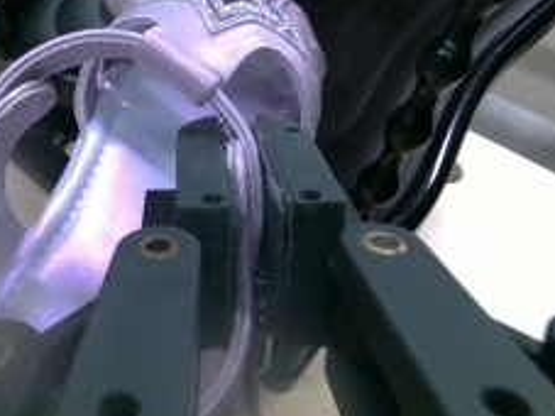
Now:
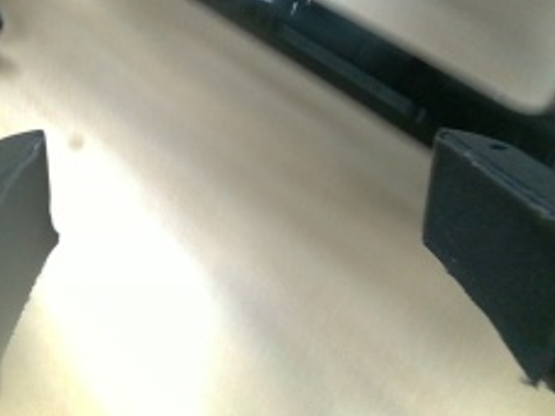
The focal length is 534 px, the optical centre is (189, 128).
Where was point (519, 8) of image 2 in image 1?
hidden
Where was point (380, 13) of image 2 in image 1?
hidden
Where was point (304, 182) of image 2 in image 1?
hidden
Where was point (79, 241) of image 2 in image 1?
out of view
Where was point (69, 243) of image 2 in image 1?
out of view
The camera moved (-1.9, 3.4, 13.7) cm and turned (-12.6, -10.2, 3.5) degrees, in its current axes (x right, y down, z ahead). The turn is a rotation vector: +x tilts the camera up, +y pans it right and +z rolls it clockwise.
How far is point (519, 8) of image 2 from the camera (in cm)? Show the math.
Match in image 1: hidden, so can't triangulate
Depth ≈ 23.0 cm
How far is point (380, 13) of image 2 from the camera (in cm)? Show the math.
Match in image 1: hidden, so can't triangulate
Depth ≈ 22.7 cm
